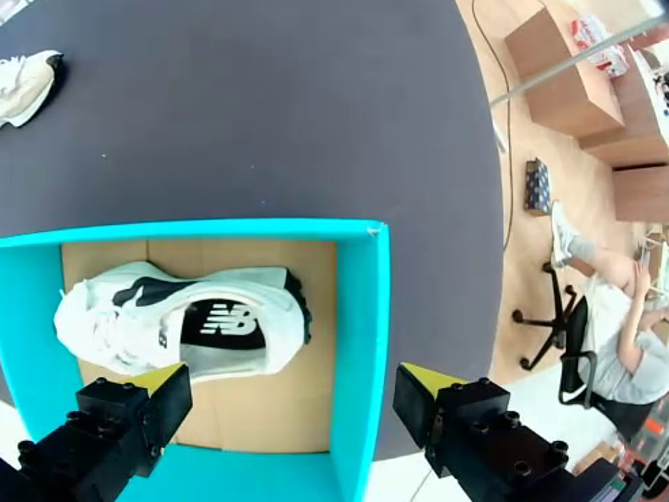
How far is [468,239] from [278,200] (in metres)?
0.239

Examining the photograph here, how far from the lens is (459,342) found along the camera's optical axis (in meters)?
0.349

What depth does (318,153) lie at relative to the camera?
303 mm

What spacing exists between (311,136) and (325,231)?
174mm

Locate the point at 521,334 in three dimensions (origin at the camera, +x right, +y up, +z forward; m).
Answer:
(1.038, -0.434, 1.276)

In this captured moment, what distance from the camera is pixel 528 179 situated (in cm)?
123.9

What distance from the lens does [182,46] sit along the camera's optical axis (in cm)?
26.4

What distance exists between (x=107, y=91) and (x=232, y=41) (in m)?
0.182

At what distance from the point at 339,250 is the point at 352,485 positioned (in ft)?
0.786

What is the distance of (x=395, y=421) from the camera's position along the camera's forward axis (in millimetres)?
336

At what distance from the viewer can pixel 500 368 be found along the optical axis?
126.1cm

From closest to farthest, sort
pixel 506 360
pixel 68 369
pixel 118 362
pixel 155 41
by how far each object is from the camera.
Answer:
pixel 118 362 < pixel 68 369 < pixel 155 41 < pixel 506 360

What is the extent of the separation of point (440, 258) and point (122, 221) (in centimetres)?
38.2

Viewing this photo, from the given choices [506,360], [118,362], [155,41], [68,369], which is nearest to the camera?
[118,362]

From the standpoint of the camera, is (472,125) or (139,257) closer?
(139,257)

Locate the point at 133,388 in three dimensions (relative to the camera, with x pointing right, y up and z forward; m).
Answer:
(-0.060, -0.043, 0.064)

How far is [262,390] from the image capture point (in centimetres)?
30.2

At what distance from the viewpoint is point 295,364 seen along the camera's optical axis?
30.7cm

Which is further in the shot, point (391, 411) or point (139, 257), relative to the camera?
point (391, 411)

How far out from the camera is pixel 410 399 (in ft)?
0.308

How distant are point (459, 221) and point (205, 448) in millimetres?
446

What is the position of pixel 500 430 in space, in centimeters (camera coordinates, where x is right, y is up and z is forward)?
(4.6, -4.6, 5.5)

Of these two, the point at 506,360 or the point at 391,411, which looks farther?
the point at 506,360
